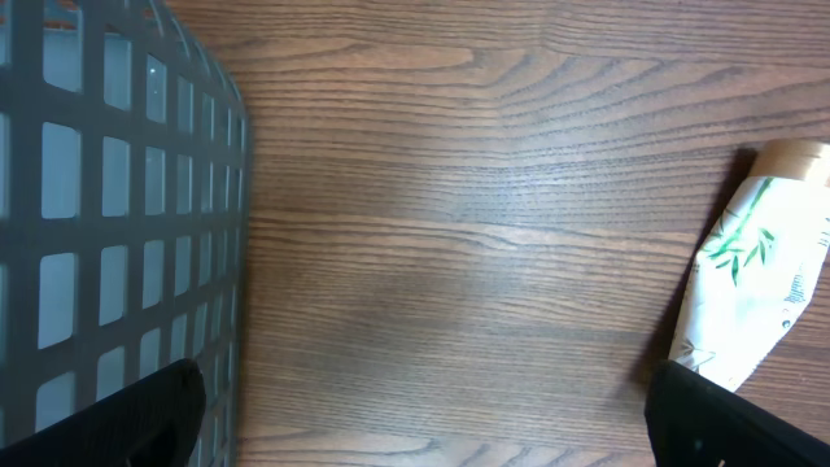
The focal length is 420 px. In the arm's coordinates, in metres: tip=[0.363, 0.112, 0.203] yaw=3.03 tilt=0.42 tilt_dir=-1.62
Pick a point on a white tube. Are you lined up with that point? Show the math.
White tube: at (759, 258)
Going straight down, the gripper lands at: (424, 271)
Gap right in the picture ≈ 0.215 m
Gap up in the picture ≈ 0.015 m
Picture right, in the arm's axes = (cos(yaw), sin(yaw)) = (cos(3.03), sin(3.03)) = (-0.994, 0.111)
Picture up, in the arm's axes = (-sin(yaw), cos(yaw)) = (-0.111, -0.994)
Move = gap right · picture right + gap up · picture up = 0.215 · (-0.994, 0.111) + 0.015 · (-0.111, -0.994) = (-0.215, 0.009) m
New position = tip + move = (0.363, 0.112) + (-0.215, 0.009) = (0.148, 0.121) m
Distance to move = √((-0.215)² + 0.009²) = 0.215 m
Lined up (within 0.02 m)? 0.215 ≥ 0.02, so no
